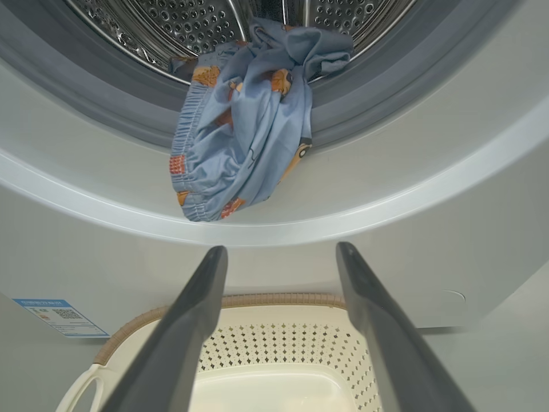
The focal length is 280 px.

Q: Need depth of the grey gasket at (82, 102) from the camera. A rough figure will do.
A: approximately 202 millimetres
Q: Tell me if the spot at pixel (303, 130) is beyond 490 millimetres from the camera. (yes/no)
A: no
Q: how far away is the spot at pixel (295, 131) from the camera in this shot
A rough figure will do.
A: approximately 205 millimetres
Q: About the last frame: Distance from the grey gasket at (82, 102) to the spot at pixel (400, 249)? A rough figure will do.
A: approximately 293 millimetres
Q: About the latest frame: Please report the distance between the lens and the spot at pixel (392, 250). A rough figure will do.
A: approximately 273 millimetres
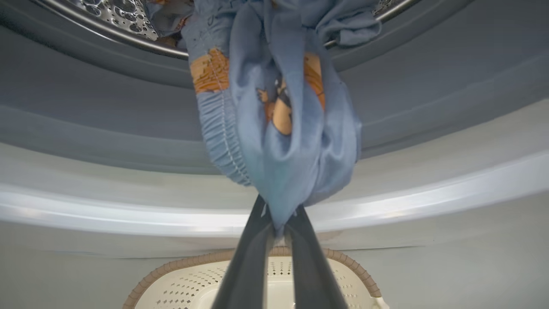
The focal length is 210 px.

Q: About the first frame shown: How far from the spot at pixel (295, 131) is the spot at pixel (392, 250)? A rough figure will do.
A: approximately 155 millimetres
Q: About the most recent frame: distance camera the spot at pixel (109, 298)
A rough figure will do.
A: approximately 295 millimetres
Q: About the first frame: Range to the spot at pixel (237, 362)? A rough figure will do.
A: approximately 352 millimetres
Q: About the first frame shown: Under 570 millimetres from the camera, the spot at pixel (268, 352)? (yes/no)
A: yes
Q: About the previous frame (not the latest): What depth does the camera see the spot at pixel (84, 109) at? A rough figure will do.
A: approximately 205 millimetres
